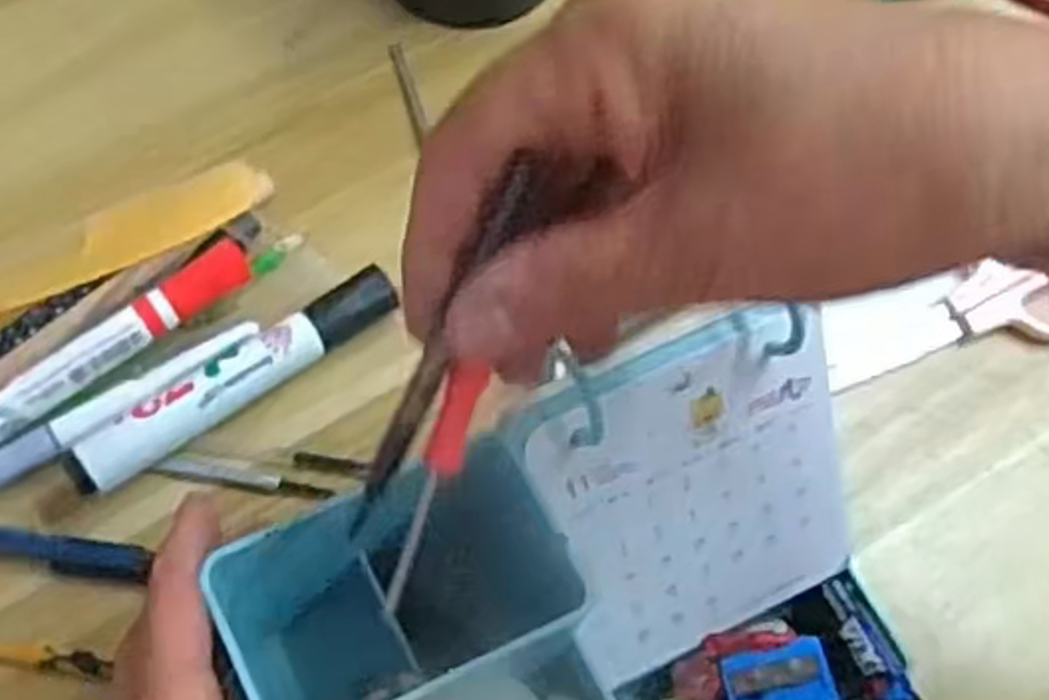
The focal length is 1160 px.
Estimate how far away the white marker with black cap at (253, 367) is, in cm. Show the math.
Edge pixels: (75, 484), (392, 281)
Physical size ≈ 13.2 cm
Apparent size = √((392 − 75)² + (484 − 281)²) = 376 px
Depth = focal length × physical size / apparent size = 1160 × 13.2 / 376 = 40.7 cm
